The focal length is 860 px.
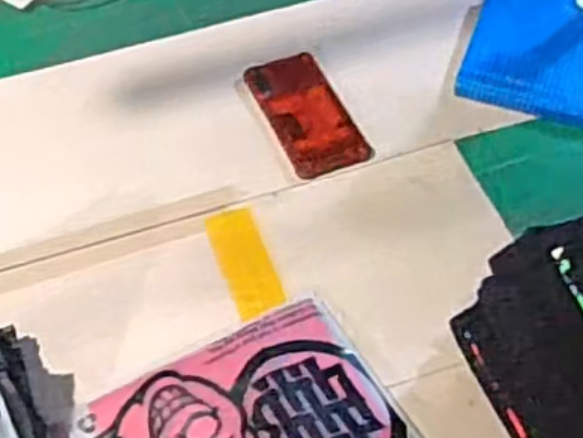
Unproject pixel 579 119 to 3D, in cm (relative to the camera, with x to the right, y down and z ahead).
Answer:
(28.6, -10.0, 89.8)

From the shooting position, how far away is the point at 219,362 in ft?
2.360

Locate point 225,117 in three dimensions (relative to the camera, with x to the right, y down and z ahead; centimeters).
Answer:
(-7.1, -10.6, 90.7)

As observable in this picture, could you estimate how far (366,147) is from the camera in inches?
34.78

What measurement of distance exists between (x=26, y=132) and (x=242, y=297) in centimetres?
31.8

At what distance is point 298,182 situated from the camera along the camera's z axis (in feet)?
2.817

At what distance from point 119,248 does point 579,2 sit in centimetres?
56.5

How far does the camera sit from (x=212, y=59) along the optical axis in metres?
0.957

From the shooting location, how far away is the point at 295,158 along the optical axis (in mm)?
874

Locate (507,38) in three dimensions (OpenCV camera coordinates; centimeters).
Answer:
(22.7, -19.3, 95.1)

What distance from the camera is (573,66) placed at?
3.036 ft

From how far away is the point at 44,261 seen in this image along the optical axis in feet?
2.639

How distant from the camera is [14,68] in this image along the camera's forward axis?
977mm

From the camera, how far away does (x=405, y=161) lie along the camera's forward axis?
0.881 meters
